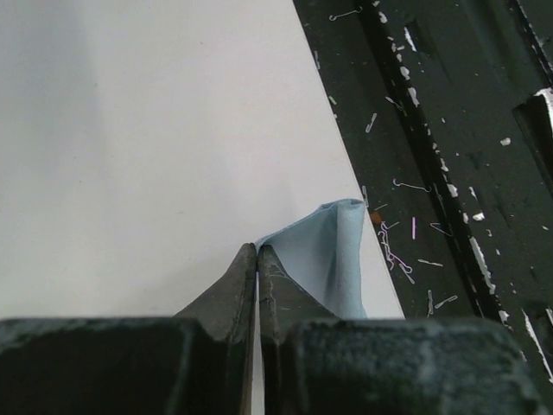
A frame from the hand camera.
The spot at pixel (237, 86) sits twenty-two centimetres from the camera.
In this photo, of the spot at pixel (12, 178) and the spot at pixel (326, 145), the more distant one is the spot at pixel (12, 178).
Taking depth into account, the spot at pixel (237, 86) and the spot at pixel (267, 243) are twelve centimetres apart.
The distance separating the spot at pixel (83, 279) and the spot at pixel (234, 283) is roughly seventeen centimetres.
